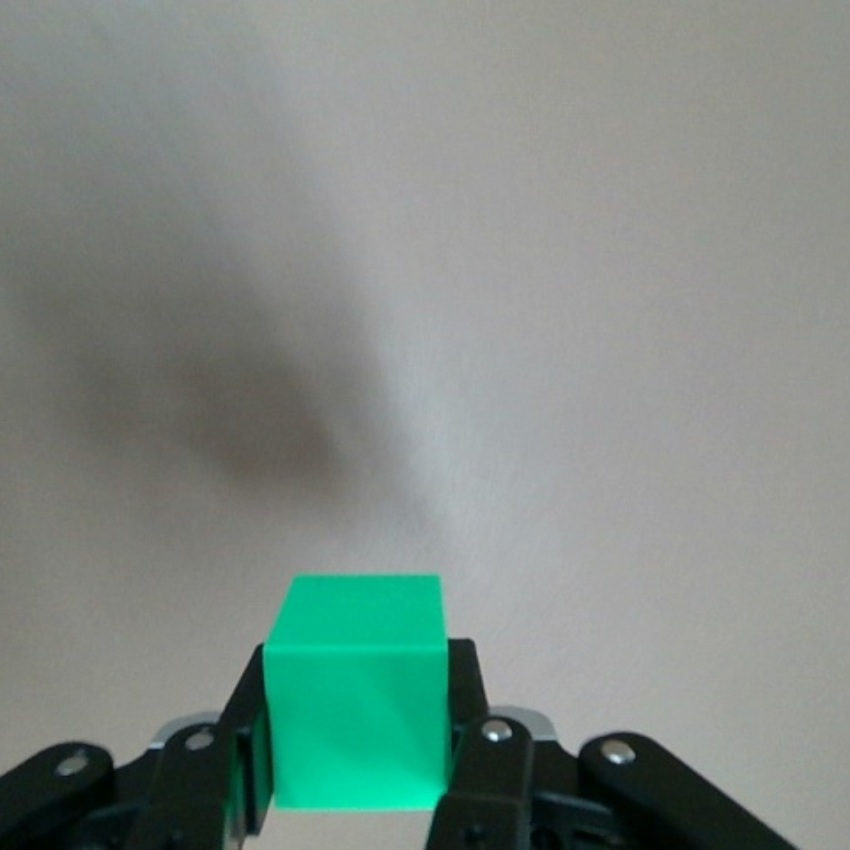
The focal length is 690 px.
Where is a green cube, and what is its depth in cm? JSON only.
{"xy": [356, 650], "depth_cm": 12.6}
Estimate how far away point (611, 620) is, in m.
0.283
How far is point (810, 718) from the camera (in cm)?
29.8
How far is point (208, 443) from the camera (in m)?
0.257
